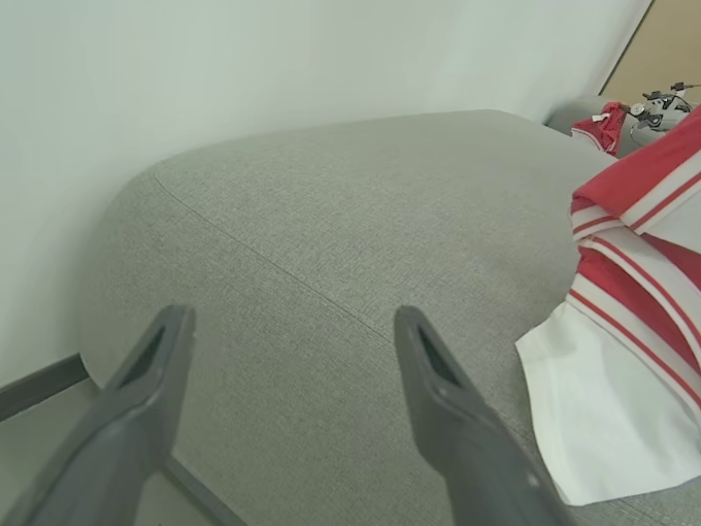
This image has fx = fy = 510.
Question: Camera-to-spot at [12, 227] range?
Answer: 15.8 inches from the camera.

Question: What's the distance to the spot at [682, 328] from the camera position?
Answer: Estimated at 12.3 inches.

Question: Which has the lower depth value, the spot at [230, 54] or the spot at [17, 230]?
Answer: The spot at [17, 230] is closest.

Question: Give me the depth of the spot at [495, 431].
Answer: I'd estimate 3.6 inches.

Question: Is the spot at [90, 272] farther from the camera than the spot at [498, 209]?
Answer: no

